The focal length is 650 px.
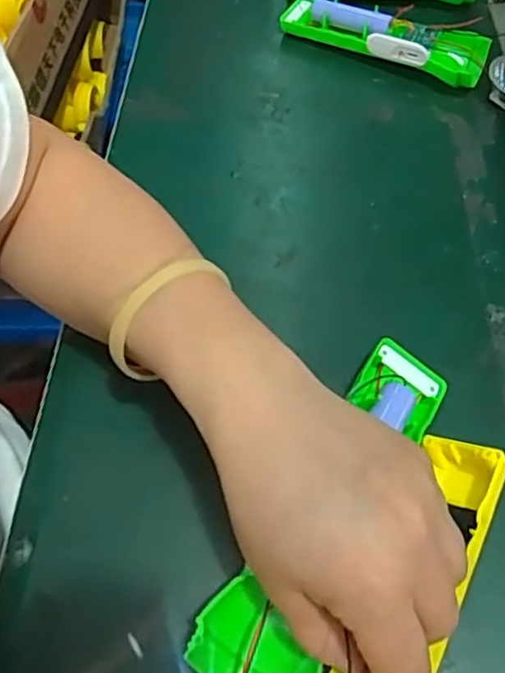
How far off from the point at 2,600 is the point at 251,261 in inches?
7.96

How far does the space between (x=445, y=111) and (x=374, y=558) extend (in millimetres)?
341

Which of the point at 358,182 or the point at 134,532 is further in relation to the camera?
the point at 358,182

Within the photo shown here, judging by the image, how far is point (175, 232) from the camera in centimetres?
31.9

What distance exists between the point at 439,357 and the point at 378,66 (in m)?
0.250

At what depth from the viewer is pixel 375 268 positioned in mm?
394

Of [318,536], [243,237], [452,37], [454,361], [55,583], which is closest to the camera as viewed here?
[318,536]

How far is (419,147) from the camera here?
43.4 cm

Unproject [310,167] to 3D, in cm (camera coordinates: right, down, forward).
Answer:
(4.0, -11.5, 43.0)

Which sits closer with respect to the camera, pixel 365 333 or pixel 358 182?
pixel 365 333

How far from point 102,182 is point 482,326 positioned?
22.3 centimetres

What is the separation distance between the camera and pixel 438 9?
523mm

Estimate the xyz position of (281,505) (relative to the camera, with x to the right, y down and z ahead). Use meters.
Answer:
(0.012, 0.057, 0.241)

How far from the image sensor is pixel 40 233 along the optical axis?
31.1 centimetres

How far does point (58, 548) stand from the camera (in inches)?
12.85

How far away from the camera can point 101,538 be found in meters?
0.328

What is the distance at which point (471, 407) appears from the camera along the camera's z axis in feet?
1.130

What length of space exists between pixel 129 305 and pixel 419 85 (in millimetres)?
307

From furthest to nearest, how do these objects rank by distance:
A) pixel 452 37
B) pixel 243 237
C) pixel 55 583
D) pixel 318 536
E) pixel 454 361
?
pixel 452 37 → pixel 243 237 → pixel 454 361 → pixel 55 583 → pixel 318 536

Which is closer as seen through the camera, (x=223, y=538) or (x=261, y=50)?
(x=223, y=538)

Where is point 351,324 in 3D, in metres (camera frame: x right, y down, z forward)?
(0.059, -0.008, 0.381)

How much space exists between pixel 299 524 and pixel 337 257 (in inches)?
7.89

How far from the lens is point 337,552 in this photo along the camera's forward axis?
231mm
